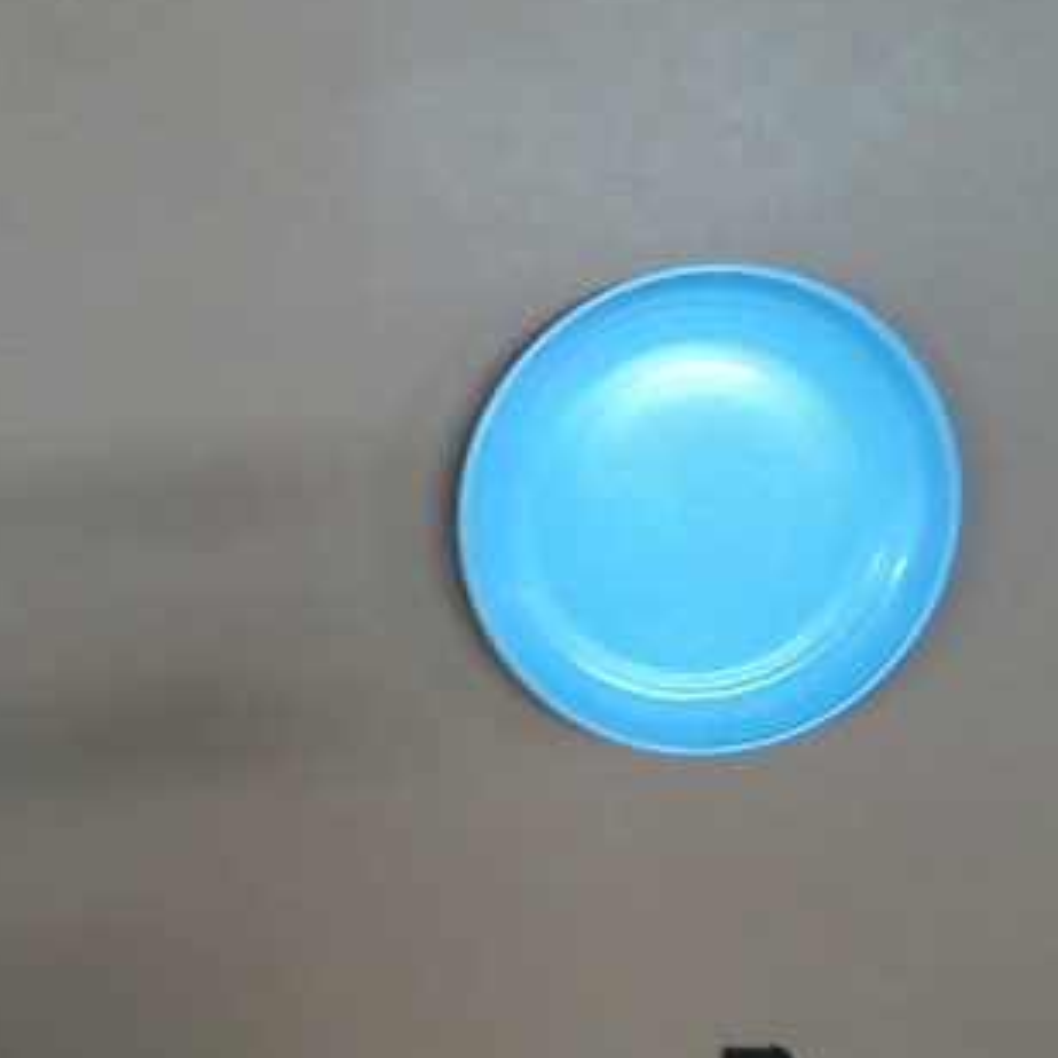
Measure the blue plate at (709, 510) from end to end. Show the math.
True span: about 19.9 cm
Opposite edges: (458, 510), (960, 510)
Span in pixels = 960 - 458 = 502 px
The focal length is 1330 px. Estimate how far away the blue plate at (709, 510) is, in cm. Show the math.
Distance from the camera = focal length * true span / span in pixels = 1330 * 19.9 / 502 = 52.7 cm
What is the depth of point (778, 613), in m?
0.552
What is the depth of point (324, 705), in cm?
57.1
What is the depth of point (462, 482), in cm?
52.5
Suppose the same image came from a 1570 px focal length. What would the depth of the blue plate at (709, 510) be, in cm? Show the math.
Distance from the camera = focal length * true span / span in pixels = 1570 * 19.9 / 502 = 62.2 cm
